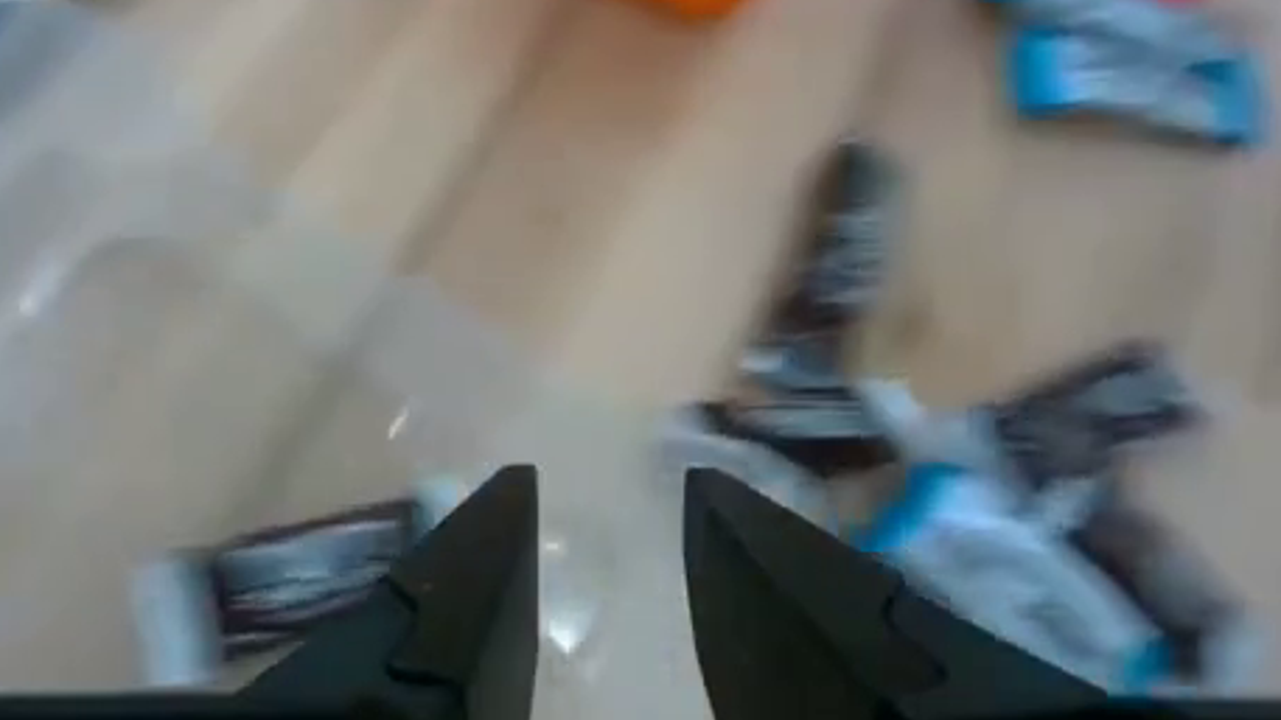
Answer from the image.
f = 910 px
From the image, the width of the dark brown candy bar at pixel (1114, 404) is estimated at 2.8 cm.
